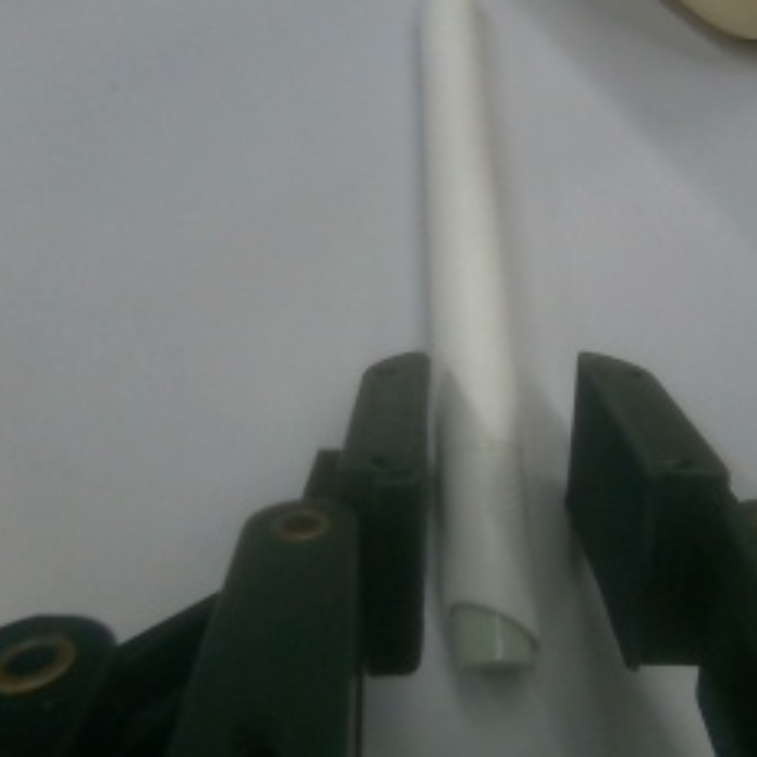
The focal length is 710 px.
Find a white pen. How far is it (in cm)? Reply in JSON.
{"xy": [481, 523], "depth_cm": 8.4}
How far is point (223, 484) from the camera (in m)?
0.111
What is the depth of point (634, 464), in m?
0.072
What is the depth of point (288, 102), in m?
0.154
